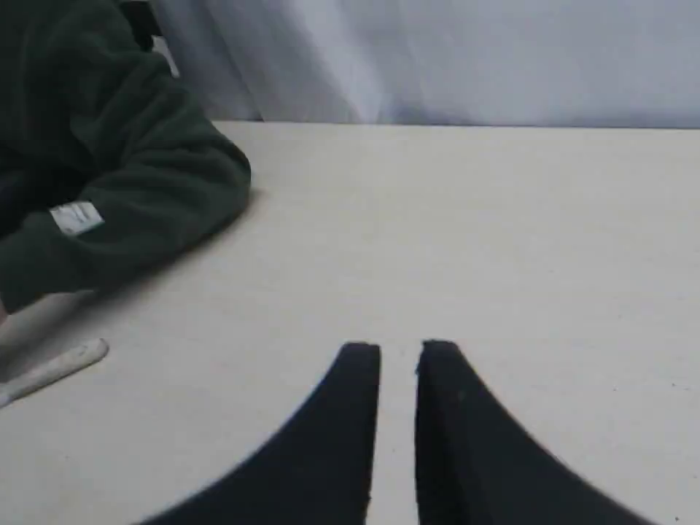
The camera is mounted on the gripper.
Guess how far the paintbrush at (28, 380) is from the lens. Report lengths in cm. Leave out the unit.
63.4

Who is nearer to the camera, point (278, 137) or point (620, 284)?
point (620, 284)

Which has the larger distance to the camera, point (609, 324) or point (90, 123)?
point (90, 123)

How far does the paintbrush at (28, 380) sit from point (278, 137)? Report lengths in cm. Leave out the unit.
43.3

